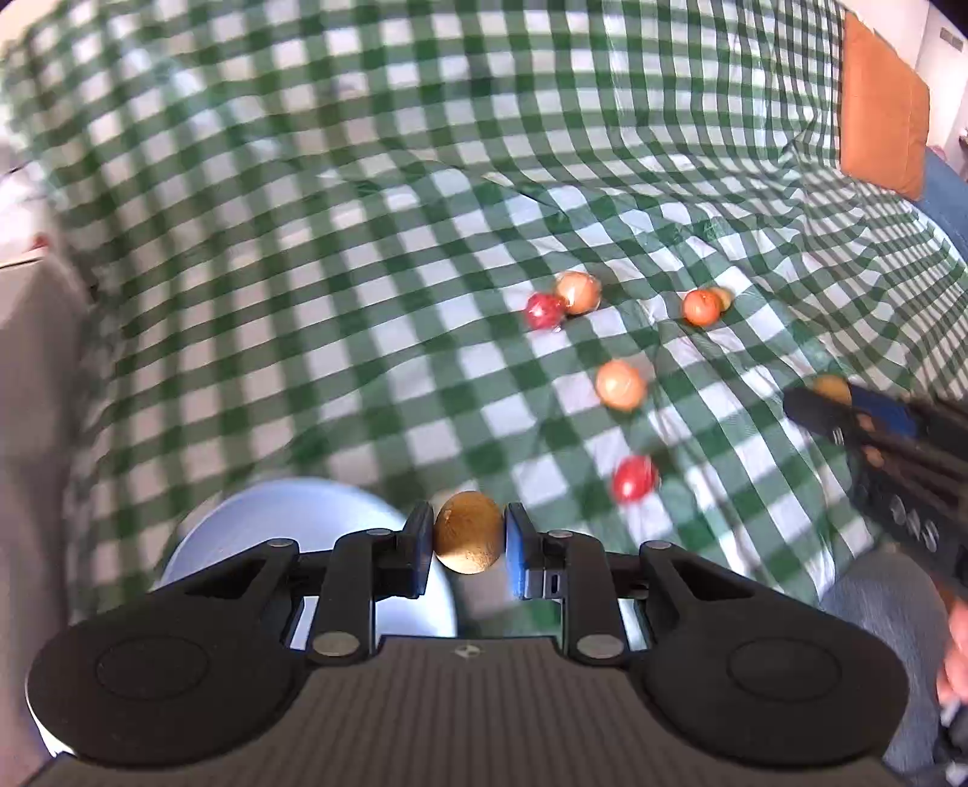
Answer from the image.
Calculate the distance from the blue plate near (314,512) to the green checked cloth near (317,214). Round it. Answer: 13 in
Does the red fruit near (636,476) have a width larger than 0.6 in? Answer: Yep
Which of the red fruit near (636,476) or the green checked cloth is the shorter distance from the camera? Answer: The red fruit
